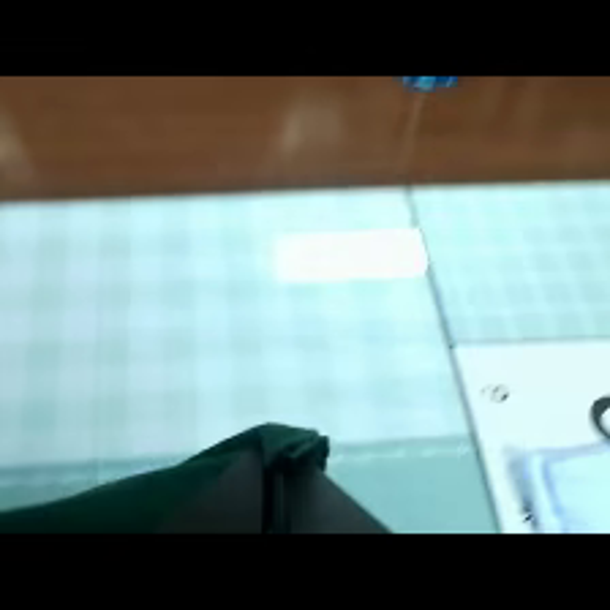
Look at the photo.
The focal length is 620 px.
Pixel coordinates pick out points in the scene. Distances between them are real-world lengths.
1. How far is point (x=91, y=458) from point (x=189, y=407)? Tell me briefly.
Straight-line distance, point (x=91, y=458) to point (x=189, y=407): 120 mm.
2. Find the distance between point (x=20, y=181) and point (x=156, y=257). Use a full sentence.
The real-world distance between point (x=20, y=181) and point (x=156, y=257) is approximately 229 mm.
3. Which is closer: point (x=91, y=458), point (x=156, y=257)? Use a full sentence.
Point (x=91, y=458) and point (x=156, y=257) differ in depth, and the closer of them is point (x=91, y=458).
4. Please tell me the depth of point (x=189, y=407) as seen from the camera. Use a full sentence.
From the viewpoint of this photo, point (x=189, y=407) is 712 mm away.
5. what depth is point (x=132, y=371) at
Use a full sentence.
Point (x=132, y=371) sits 731 mm from the camera.
